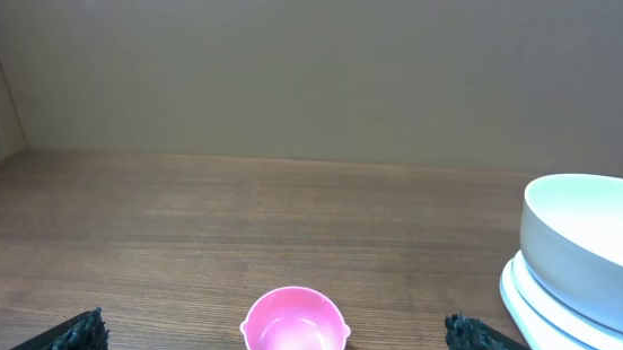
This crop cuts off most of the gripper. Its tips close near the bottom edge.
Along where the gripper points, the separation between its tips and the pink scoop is 0.15 meters.
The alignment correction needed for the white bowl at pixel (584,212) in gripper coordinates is 0.28 meters to the right and 0.09 meters down.
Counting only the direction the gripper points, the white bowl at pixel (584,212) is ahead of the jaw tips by 0.23 meters.
